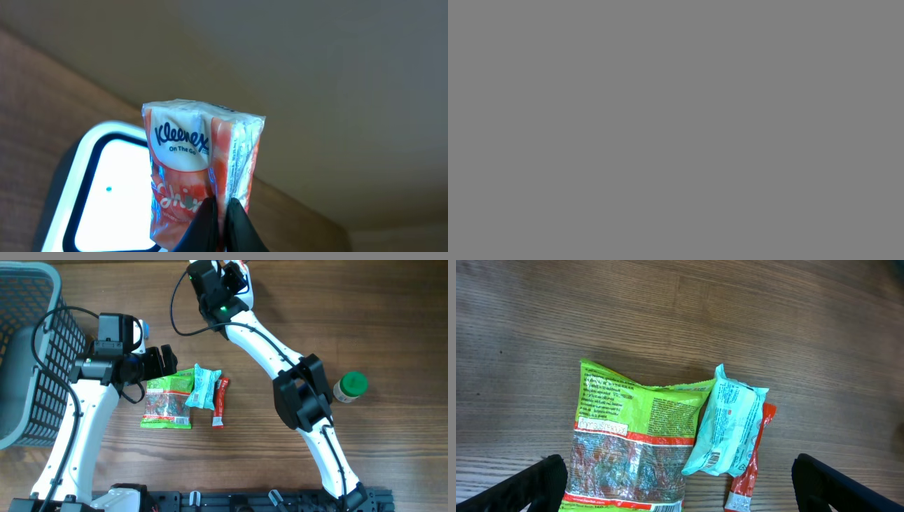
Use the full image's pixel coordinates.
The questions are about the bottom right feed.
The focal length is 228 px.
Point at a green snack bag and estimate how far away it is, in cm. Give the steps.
Location: (631, 443)
Endpoints: (573, 435), (690, 452)
Apparent span = √((690 − 573)² + (452 − 435)²) = 118 px
Actual span ≈ 12.3 cm
Distance from the camera = focal length × actual span / apparent span = 228 × 12.3 / 118 = 23.8 cm
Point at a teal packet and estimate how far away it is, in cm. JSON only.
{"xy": [728, 428], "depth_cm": 25.0}
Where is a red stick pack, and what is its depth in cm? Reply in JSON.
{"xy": [749, 474], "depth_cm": 28.3}
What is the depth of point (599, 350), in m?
0.245
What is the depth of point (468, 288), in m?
0.211
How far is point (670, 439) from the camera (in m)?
0.240
